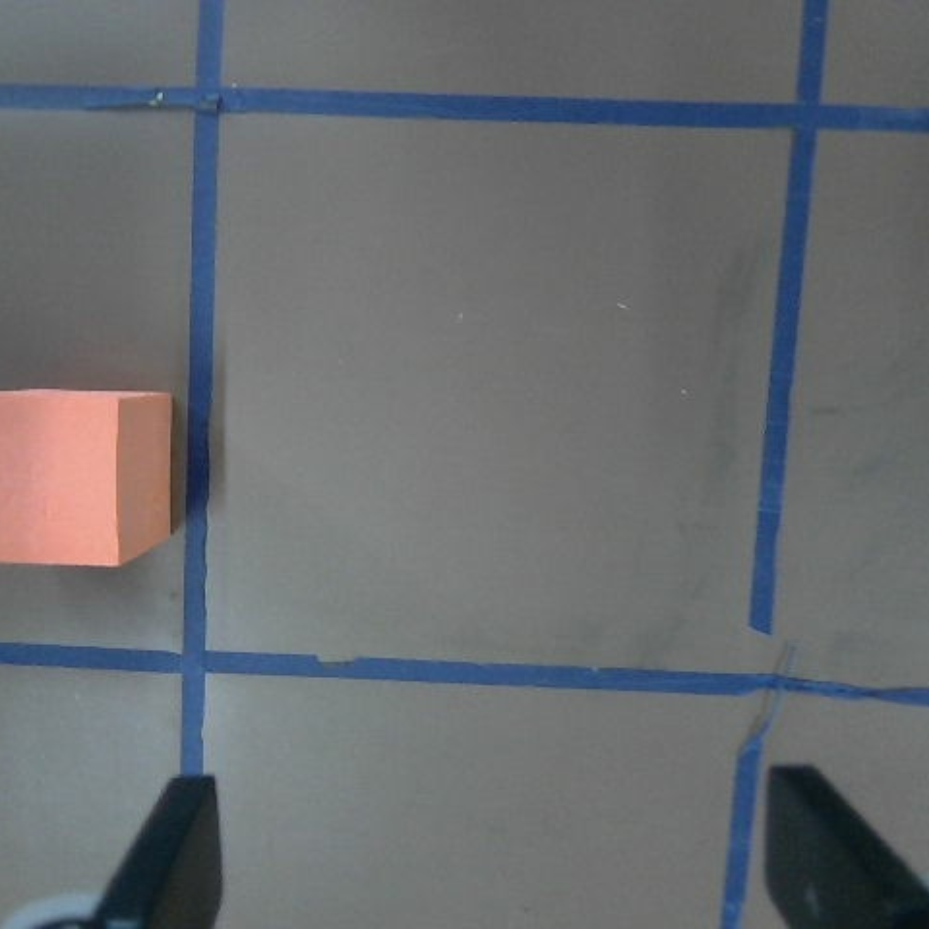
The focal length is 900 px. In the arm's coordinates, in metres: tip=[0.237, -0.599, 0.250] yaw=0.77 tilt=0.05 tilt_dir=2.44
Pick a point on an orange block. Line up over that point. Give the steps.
Orange block: at (64, 469)
Where the gripper would land: (454, 569)
Error right in the picture ~ -0.144 m
Error up in the picture ~ 0.050 m
Picture right, in the arm's axes = (cos(yaw), sin(yaw)) = (cos(0.77), sin(0.77)) = (0.718, 0.696)
Picture up, in the arm's axes = (-sin(yaw), cos(yaw)) = (-0.696, 0.718)
Move = error right * picture right + error up * picture up = -0.144 * (0.718, 0.696) + 0.050 * (-0.696, 0.718) = (-0.138, -0.064) m
Target = tip + move = (0.237, -0.599) + (-0.138, -0.064) = (0.099, -0.663) m
Length of the move = sqrt((-0.138)**2 + (-0.064)**2) = 0.152 m
Lined up to begin with (within 0.02 m)? 0.152 >= 0.02, so no
